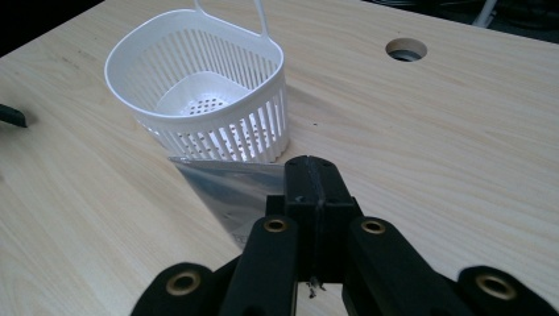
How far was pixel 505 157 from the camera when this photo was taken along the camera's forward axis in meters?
0.259

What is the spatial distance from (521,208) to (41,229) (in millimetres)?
430

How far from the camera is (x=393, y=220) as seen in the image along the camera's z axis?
237 mm

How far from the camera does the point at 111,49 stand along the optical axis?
1.475 ft

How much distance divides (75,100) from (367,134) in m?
0.381

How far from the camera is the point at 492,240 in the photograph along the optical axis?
0.219m

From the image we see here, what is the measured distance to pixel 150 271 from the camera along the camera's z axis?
0.238 meters

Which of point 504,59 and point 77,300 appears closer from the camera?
point 77,300

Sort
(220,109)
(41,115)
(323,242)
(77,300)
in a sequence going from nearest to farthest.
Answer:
(323,242)
(220,109)
(77,300)
(41,115)

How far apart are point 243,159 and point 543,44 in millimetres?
382

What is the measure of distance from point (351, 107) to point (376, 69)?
0.072 m

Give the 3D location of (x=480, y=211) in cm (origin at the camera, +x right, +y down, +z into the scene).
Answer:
(16.5, 4.4, 23.3)

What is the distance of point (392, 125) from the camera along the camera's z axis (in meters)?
0.295

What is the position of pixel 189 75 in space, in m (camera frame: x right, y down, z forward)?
(-0.104, -0.095, 0.332)

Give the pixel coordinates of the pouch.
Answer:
[227,188]

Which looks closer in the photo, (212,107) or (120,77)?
(120,77)

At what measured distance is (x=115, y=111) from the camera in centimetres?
36.2

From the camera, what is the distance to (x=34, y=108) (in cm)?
38.8
